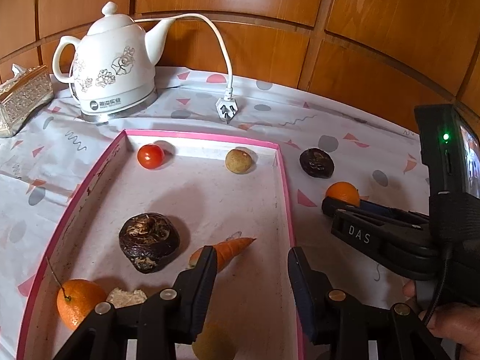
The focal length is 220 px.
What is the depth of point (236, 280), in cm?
16.2
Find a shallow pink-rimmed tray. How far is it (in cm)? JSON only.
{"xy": [209, 202], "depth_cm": 21.0}
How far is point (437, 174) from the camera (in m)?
0.089
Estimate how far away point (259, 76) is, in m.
0.408
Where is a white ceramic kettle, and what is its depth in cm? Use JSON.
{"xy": [116, 57], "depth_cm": 23.8}
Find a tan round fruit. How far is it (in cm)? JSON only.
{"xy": [237, 161], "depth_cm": 22.9}
